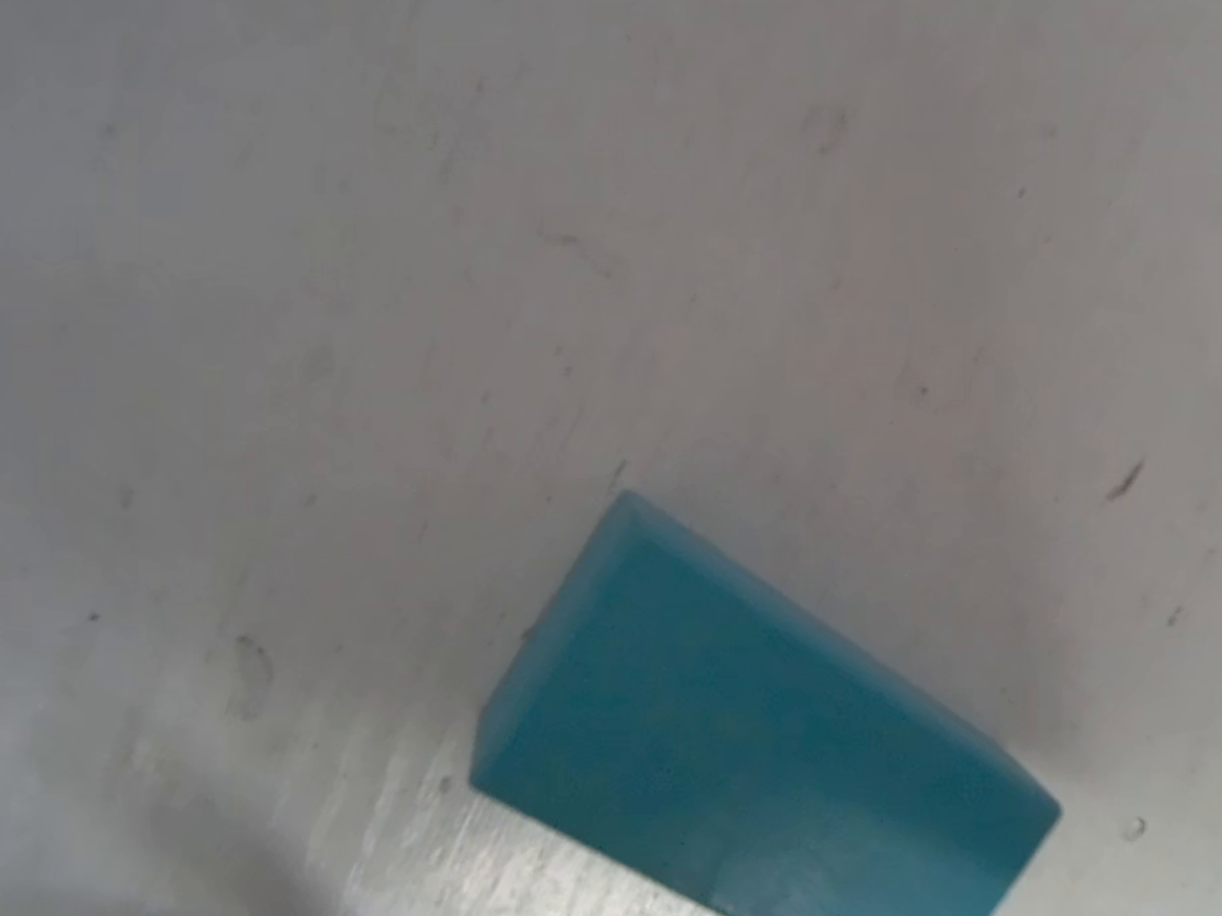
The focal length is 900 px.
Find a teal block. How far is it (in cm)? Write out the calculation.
Position in the image: (693, 730)
Endpoints: (680, 892), (847, 642)
Size in pixels = √((847 − 680)² + (892 − 642)²) = 301 px
Real size ≈ 3.1 cm
Distance = focal length × real size ÷ size in pixels = 900 × 3.1 ÷ 301 = 9.3 cm
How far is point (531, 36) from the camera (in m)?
0.085
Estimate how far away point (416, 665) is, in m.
0.098
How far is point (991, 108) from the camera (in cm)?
9.7
